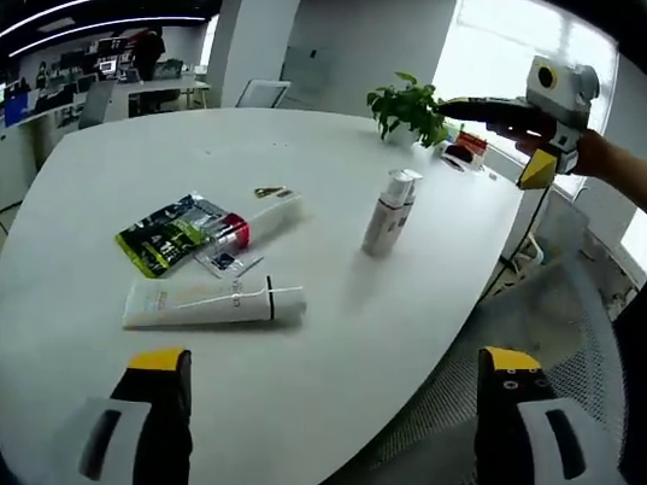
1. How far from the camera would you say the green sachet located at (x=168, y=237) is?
~29.1 cm
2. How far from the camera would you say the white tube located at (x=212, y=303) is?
~21.5 cm
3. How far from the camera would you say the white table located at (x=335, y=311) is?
~27.3 cm
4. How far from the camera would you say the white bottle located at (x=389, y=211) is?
~32.0 cm
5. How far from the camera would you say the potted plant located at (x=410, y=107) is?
~89.5 cm
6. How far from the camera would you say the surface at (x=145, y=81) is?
~222.3 cm
